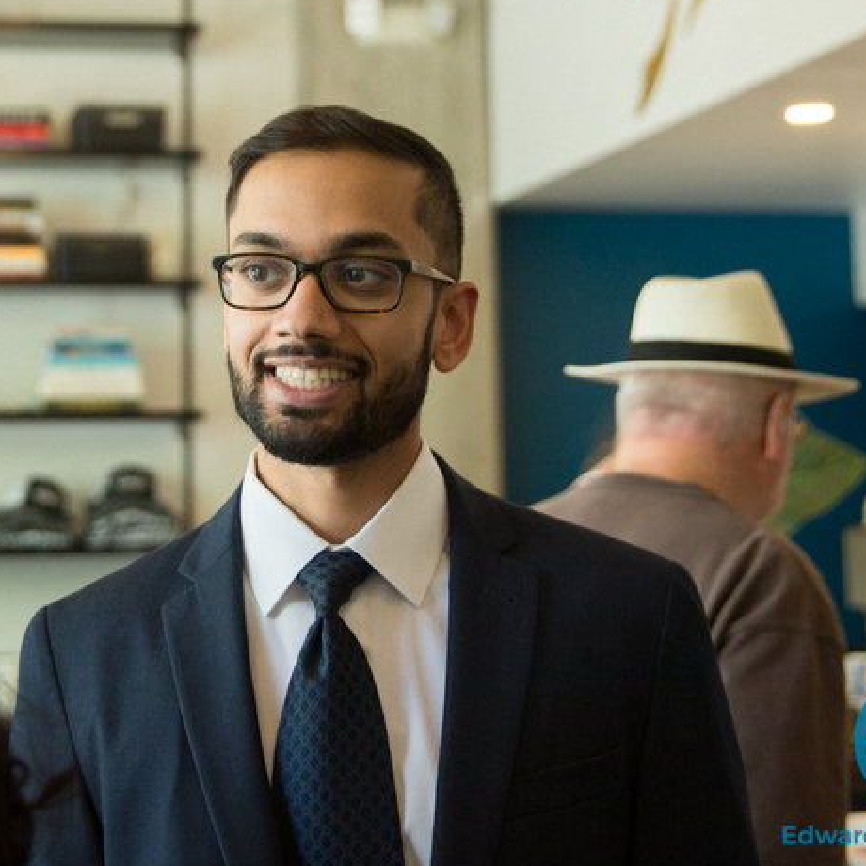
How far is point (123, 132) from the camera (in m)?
5.195
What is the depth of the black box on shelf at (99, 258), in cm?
514.5
